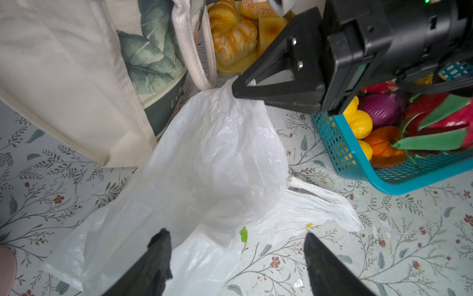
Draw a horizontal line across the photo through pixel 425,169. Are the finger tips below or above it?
Below.
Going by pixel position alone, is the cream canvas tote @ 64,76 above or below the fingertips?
Above.
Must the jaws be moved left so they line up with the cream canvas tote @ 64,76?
Yep.
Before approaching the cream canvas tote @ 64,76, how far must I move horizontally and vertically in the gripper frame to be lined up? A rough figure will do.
17 centimeters left, 7 centimeters up.
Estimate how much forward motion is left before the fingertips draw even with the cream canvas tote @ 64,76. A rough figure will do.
11 centimeters.
